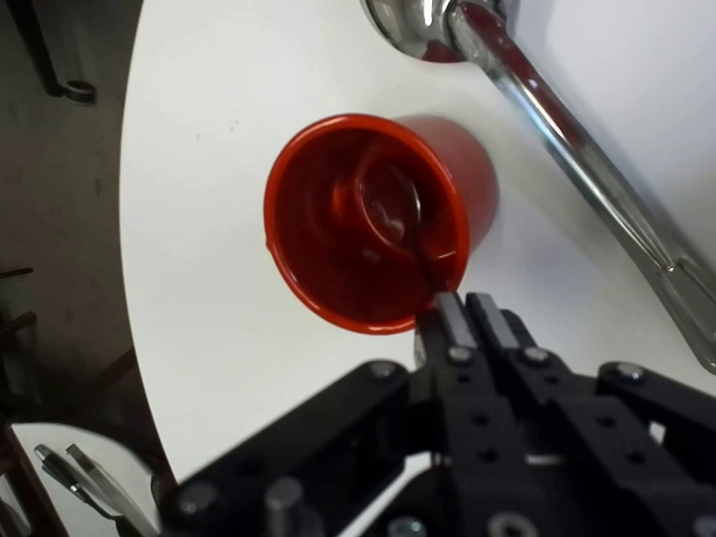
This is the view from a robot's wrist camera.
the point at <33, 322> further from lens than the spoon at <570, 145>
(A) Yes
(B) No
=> A
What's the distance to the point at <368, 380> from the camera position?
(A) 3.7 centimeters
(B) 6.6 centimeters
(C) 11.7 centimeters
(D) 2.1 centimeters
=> C
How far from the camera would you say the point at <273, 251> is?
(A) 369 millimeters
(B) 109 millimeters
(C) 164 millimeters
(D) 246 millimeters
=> D
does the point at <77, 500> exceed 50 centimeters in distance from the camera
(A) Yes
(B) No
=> A
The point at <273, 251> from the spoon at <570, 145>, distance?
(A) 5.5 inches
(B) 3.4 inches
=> A
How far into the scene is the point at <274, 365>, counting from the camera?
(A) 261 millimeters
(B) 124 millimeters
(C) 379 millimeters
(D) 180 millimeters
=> C
